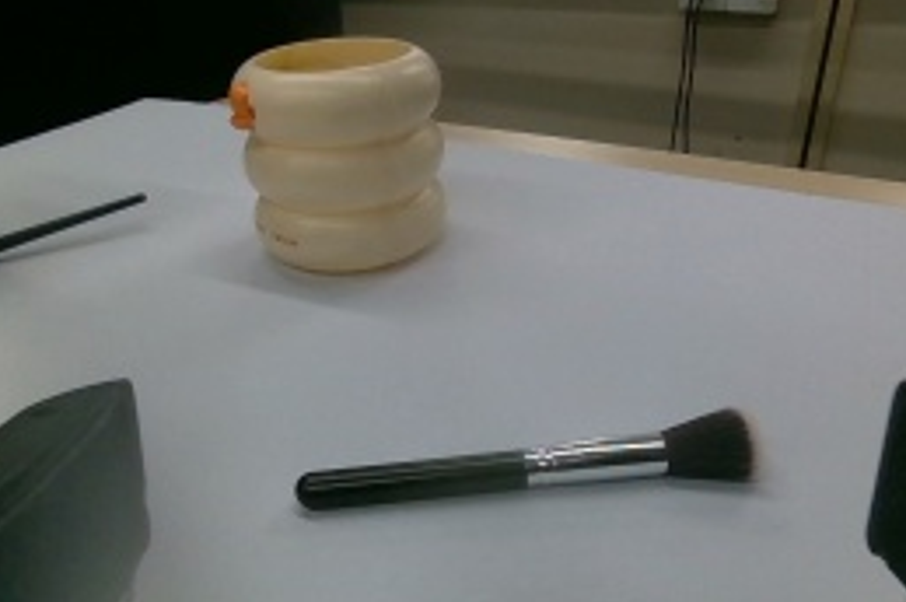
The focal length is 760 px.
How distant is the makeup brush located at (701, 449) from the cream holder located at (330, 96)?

21.5 cm

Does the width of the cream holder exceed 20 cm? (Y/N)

N

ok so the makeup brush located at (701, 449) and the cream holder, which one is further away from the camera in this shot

The cream holder

